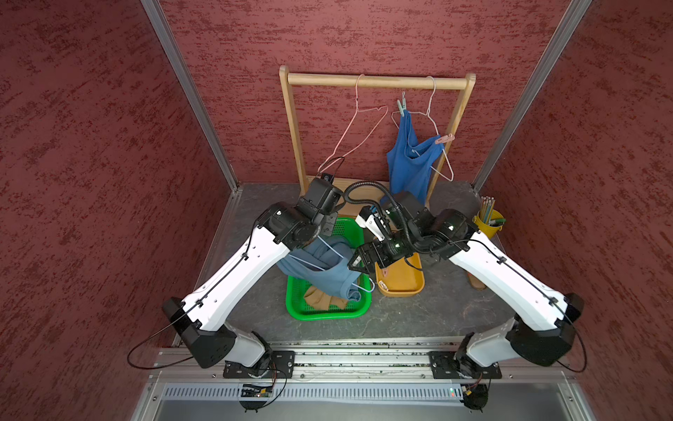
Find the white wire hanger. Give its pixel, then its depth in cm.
(451, 179), 74.4 cm
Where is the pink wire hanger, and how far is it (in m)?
(386, 107), 0.946 m
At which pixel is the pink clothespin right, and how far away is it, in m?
(448, 138), 0.729 m
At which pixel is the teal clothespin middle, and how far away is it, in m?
(402, 108), 0.867 m
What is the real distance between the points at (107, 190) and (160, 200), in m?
0.175
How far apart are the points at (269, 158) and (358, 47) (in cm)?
58.9
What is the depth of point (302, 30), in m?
0.762
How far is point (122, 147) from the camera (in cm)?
64.2
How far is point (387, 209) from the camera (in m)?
0.501
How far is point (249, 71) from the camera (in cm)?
85.8
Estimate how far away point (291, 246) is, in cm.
46.6
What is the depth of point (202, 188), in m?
1.004
